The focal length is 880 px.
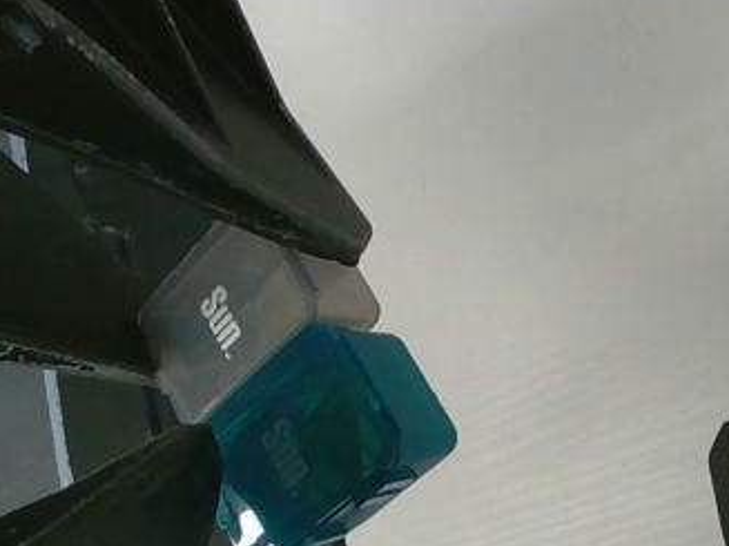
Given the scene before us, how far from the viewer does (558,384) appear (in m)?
0.338

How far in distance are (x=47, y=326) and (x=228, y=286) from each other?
32mm

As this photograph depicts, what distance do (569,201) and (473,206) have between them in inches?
1.72

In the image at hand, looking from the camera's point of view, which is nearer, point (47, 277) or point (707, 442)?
point (47, 277)

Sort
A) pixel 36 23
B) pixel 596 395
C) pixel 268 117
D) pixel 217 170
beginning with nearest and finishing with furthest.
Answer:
pixel 36 23 < pixel 217 170 < pixel 268 117 < pixel 596 395

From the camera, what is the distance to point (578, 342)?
0.337m

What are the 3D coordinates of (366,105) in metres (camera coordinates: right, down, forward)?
(0.002, -0.078, 0.422)

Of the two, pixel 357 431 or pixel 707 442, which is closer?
pixel 357 431

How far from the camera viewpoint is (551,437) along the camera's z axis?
334mm

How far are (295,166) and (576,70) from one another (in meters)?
0.239

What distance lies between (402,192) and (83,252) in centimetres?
23.4

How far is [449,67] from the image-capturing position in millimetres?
401

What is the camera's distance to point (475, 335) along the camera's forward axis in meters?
0.363

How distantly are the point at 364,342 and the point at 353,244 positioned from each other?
0.021 meters

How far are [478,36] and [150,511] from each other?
319 mm

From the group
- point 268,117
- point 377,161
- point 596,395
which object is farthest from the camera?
point 377,161

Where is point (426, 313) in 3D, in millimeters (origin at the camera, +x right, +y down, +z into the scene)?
(28, 18, 378)

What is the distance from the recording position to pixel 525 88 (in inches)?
14.85

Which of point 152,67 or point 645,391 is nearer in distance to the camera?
point 152,67

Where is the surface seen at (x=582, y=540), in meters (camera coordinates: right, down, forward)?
(0.083, 0.101, 0.318)

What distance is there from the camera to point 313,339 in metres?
0.148

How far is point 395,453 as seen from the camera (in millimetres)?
139

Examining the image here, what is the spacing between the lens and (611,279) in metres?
0.336
